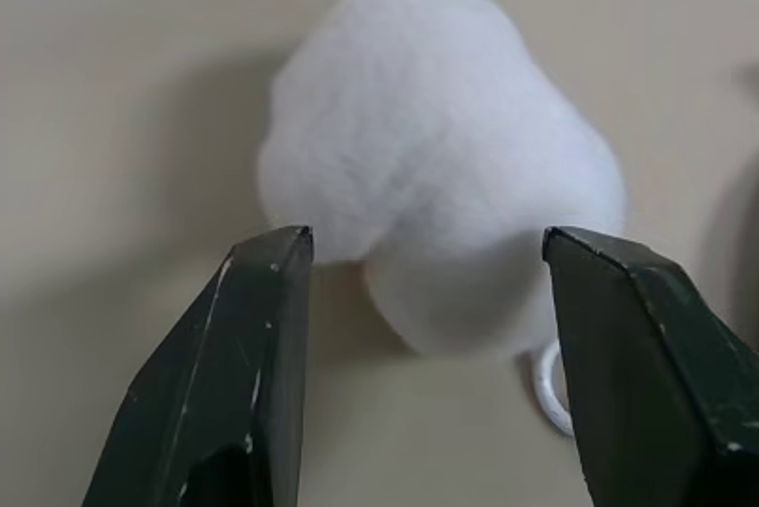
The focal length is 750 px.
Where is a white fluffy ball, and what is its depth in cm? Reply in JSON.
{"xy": [430, 159], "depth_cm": 10.5}
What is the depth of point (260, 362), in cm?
6.9
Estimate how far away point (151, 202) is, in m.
0.126
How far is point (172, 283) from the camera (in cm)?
12.0
